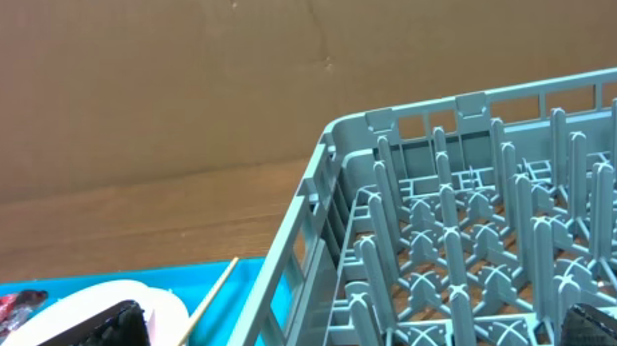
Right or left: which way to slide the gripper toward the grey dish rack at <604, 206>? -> For the grey dish rack at <604, 206>, it's right.
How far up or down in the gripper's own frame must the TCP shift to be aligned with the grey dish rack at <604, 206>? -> Move 8.0 cm down.
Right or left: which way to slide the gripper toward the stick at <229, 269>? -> For the stick at <229, 269>, it's left.
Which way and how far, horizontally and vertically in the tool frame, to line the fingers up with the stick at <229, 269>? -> Move the gripper 11.6 cm left and 18.3 cm down.
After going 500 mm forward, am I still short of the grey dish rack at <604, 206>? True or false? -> False.
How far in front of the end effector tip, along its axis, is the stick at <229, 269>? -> Roughly 25.5 cm ahead of the tips.
